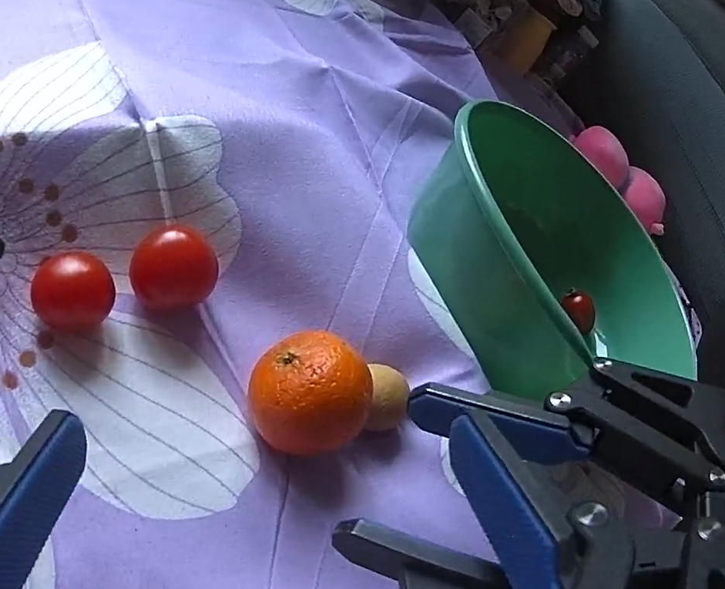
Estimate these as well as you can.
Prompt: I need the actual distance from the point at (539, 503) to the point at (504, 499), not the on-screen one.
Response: Roughly 1.0 cm in a straight line.

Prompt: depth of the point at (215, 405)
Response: About 15.9 cm from the camera.

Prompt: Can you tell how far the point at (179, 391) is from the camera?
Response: Depth: 15.5 cm.

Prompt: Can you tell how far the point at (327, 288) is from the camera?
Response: About 19.8 cm from the camera.

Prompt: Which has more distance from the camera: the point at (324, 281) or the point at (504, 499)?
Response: The point at (324, 281) is further away.

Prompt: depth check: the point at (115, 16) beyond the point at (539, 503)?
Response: yes

